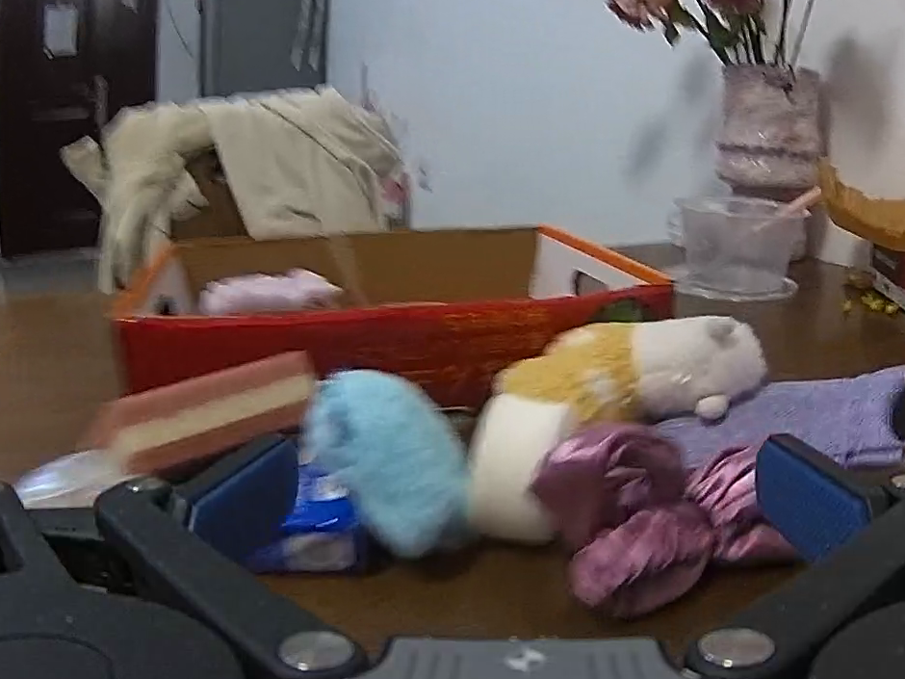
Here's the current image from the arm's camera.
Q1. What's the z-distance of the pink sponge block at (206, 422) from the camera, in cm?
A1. 27.1

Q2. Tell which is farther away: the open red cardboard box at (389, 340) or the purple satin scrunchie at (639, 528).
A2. open red cardboard box

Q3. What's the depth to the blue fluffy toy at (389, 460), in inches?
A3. 10.2

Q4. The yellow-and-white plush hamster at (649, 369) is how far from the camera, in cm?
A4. 35.2

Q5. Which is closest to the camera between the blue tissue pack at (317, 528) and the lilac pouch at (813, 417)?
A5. blue tissue pack

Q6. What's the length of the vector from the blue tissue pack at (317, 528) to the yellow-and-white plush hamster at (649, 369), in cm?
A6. 17.9

